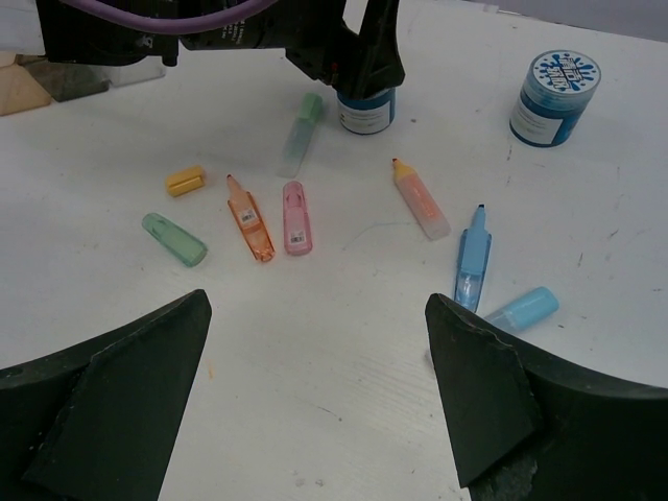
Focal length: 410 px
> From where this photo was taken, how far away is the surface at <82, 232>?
About 44.5 centimeters.
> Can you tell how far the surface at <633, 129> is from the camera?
About 42.8 centimeters.
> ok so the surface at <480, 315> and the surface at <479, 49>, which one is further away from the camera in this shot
The surface at <479, 49>.
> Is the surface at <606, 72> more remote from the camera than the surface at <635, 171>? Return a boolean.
True
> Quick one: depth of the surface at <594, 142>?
About 42.6 centimeters.
